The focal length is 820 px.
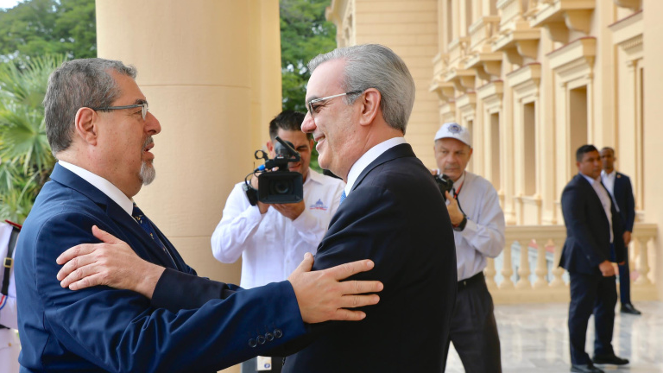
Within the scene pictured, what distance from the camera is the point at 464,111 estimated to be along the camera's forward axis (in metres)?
26.3

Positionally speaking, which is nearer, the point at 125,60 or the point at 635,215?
the point at 125,60

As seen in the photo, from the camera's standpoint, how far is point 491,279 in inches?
432

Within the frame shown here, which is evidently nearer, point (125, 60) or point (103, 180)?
point (103, 180)

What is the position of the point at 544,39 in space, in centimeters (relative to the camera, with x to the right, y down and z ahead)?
(435, -302, 1718)

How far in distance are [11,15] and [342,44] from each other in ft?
52.5

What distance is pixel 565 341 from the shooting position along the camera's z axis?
8.41m

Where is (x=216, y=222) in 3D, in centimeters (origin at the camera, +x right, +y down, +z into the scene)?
(-61, 19, 433)

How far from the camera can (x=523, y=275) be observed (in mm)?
11029

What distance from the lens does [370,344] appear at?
1891 mm

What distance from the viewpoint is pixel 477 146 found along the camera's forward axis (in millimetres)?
25076

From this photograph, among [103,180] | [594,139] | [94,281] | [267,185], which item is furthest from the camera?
[594,139]

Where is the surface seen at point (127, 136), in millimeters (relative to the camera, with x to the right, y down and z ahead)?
(-520, -127, 2073)

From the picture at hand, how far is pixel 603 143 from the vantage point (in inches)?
546

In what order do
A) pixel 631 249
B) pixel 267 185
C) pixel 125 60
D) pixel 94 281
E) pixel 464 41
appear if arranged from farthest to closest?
pixel 464 41 → pixel 631 249 → pixel 125 60 → pixel 267 185 → pixel 94 281

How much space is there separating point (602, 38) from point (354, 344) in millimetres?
12854

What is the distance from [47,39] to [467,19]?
20948 millimetres

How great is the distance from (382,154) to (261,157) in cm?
246

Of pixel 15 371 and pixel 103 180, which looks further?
pixel 15 371

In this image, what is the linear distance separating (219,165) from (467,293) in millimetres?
1556

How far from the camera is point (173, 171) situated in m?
4.23

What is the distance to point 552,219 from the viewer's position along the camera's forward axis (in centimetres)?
1658

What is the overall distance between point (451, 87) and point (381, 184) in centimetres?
2612
